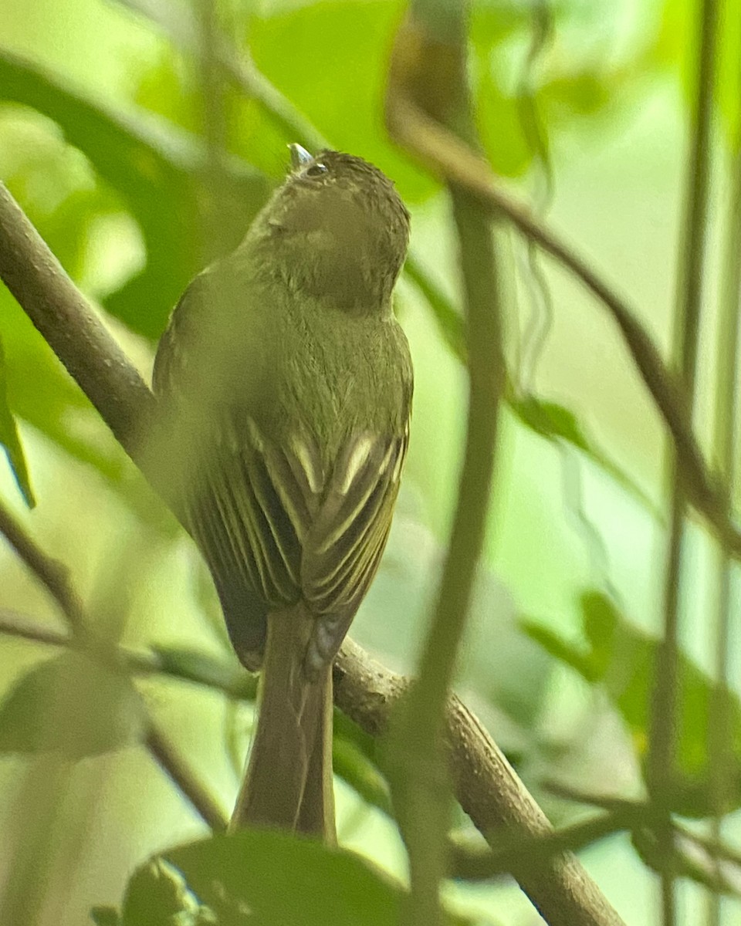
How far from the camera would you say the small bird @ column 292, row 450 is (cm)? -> Looks like 40.7 cm.
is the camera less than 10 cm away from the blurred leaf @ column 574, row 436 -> No
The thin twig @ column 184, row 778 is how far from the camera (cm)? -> I'd say 33.5 cm.
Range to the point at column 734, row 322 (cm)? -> The point at column 734, row 322 sits about 24.8 cm away.
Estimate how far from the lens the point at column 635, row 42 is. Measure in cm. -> Depth: 44.1 cm.
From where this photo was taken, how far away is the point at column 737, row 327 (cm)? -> The depth is 24.8 cm.
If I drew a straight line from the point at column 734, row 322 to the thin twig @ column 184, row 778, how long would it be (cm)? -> I get 13.8 cm.
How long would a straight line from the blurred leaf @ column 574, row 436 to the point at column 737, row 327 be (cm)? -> Best guess: 9.4 cm.
